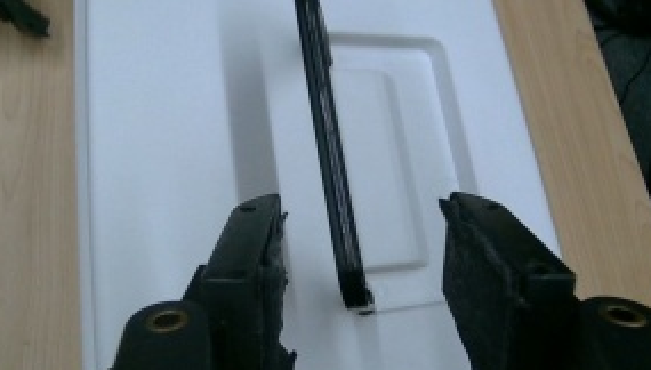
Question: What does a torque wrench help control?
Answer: How tightly a fastener is turned

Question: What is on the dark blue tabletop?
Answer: The tabletop isn't dark blue; it's light brown with a wood grain, and a white tray-like item is on it.

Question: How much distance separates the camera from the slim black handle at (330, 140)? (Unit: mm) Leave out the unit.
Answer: 162

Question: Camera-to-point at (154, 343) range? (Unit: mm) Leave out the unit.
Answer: 63

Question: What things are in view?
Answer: A slim black object, a white tray-like item with a recessed panel, a wood-grain tabletop and two black gripper jaws are in view.

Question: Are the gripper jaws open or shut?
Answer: The gripper jaws are open, with a gap between them.

